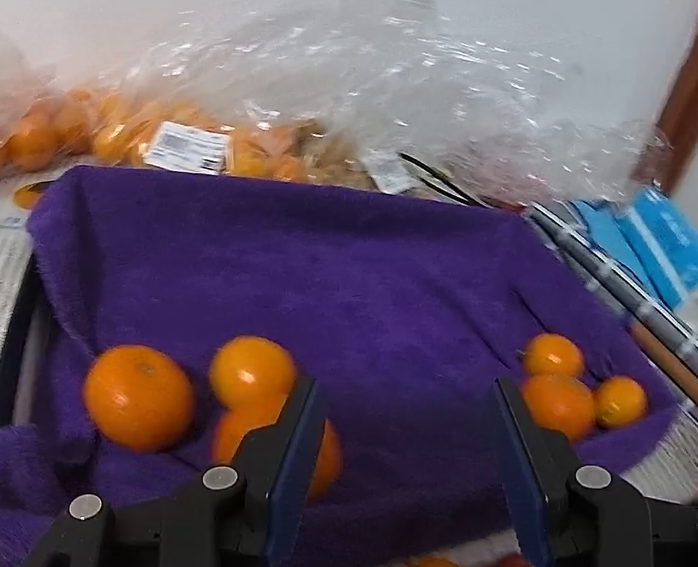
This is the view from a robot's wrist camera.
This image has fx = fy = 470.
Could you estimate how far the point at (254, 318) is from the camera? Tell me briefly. From where the picture was taken, the point at (254, 318) is about 23.2 cm away.
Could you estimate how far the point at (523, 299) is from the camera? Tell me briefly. From where the picture was taken, the point at (523, 299) is about 31.0 cm away.
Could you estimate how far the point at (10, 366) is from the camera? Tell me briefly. From where the picture was taken, the point at (10, 366) is about 13.7 cm away.
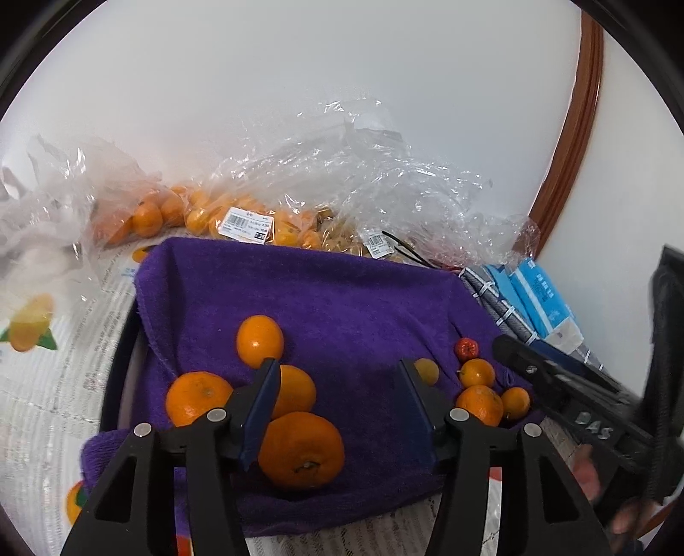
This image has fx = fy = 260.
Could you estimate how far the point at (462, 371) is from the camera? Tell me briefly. From where the picture was taken, the point at (462, 371) is about 20.5 cm away.
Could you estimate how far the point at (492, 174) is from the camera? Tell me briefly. From where the picture was taken, the point at (492, 174) is about 42.5 cm away.
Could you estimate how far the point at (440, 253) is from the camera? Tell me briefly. From where the picture was taken, the point at (440, 253) is about 35.8 cm away.
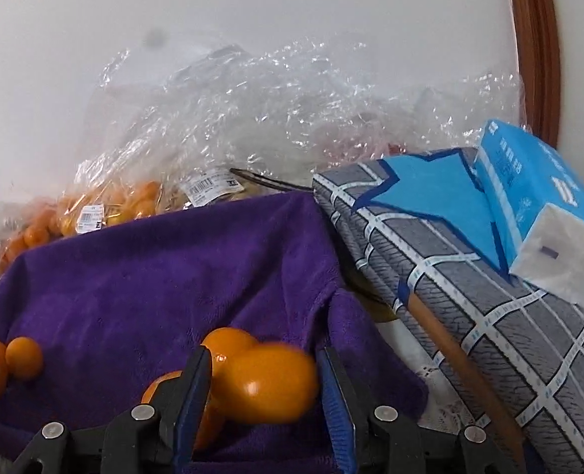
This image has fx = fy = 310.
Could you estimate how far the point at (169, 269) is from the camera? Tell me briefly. From where the picture was taken, the point at (169, 269) is about 23.9 cm away.
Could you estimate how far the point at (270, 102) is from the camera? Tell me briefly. From where the picture was taken, the point at (270, 102) is about 33.8 cm away.
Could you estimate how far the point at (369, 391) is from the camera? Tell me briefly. From where the picture was taken, the point at (369, 391) is about 8.1 cm away.
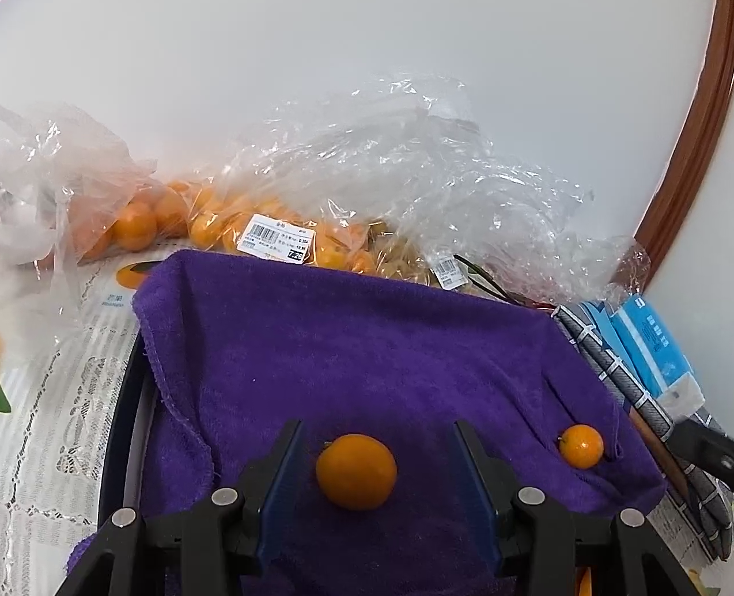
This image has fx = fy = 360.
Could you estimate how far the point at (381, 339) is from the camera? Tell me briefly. From where the picture was taken, the point at (381, 339) is about 25.0 cm away.
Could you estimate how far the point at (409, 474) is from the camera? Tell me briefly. From where the picture was taken, the point at (409, 474) is about 16.2 cm away.
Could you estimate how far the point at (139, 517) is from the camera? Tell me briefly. From where the picture was taken, the point at (139, 517) is about 5.9 cm away.
